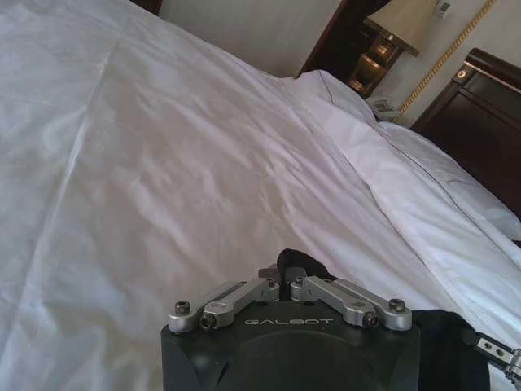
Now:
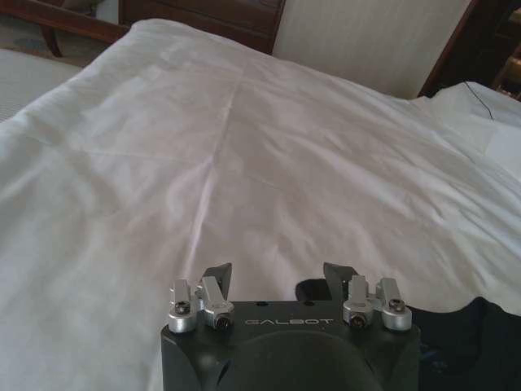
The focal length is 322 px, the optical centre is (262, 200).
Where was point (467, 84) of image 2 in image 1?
[320, 72]
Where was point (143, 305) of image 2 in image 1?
[27, 208]
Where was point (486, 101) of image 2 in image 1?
[330, 88]
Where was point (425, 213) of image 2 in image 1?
[261, 166]
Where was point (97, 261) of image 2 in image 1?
out of view
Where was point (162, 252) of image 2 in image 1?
[41, 175]
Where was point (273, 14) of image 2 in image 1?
out of view
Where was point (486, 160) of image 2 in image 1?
[322, 134]
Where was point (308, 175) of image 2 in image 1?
[173, 130]
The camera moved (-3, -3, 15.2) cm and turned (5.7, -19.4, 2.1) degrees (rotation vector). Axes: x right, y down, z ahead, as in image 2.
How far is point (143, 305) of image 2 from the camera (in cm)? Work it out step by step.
Match in image 1: (27, 208)
Lens distortion: small
Without the rotation = (27, 208) rotated by (-5.7, 19.4, -2.1) degrees = (165, 242)
Disparity in y = 242 - 305 = -63 px
Pixels from centre = 242 - 200 = 42 px
Depth = (focal length · move down - pixels from centre · move ahead) / disparity = (322 · (-3) - 42 · 15.2) / (-63) = (-966 - 638.4) / (-63) = -1604.4 / (-63) = 25.5 cm
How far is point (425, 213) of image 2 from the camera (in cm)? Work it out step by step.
Match in image 1: (261, 166)
Lens distortion: small
Without the rotation = (261, 166) rotated by (-5.7, 19.4, -2.1) degrees = (373, 195)
Disparity in x = 373 - 425 = -52 px
Pixels from centre = 373 - 262 = 111 px
Depth = (focal length · move right - pixels from centre · move ahead) / disparity = (322 · (-3) - 111 · 15.2) / (-52) = (-966 - 1687.2) / (-52) = -2653.2 / (-52) = 51.0 cm
